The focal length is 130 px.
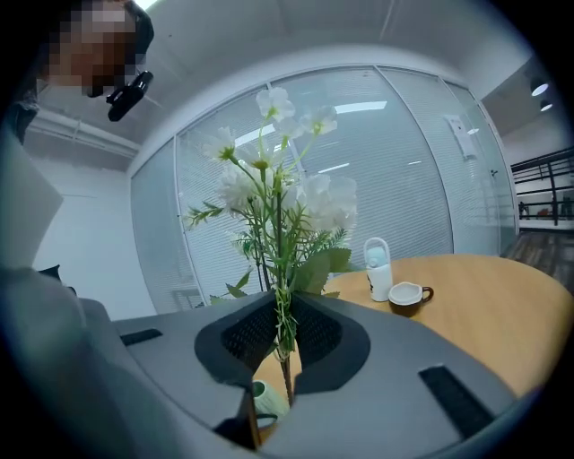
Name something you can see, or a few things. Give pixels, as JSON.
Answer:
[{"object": "flowers", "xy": [282, 193]}]

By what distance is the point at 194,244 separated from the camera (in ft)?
3.298

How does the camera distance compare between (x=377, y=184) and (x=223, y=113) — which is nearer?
(x=377, y=184)

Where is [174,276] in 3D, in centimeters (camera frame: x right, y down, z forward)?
(-114.4, 50.3, 108.4)

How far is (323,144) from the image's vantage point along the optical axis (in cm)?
82.0

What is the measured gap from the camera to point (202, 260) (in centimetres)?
99.5

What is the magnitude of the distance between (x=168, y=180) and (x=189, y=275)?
968 mm

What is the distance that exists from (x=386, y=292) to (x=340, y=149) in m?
0.859

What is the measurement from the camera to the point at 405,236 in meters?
0.743

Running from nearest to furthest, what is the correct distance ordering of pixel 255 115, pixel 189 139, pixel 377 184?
1. pixel 377 184
2. pixel 255 115
3. pixel 189 139

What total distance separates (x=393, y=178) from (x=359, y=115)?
0.538 m

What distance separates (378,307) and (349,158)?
0.848 meters

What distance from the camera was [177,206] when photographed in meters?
1.037

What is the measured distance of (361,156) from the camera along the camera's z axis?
779 mm

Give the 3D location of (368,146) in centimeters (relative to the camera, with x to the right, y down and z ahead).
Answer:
(54.9, -55.1, 76.8)

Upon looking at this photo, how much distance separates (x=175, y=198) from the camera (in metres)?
1.046

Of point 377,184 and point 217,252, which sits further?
point 217,252

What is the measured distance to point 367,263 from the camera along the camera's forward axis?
416 mm
